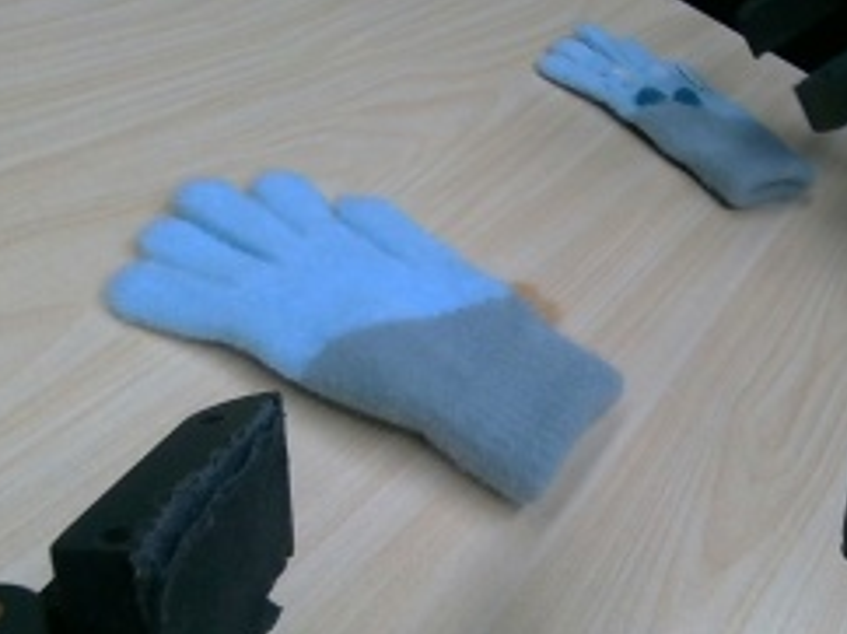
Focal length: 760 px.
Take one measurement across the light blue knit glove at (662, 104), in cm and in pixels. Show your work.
Real size ≈ 13.0 cm
Opposite edges: (569, 39), (793, 196)
Size in pixels = √((793 − 569)² + (196 − 39)²) = 274 px
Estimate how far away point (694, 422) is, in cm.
23.0
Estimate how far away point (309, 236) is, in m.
0.221
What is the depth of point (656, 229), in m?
0.292
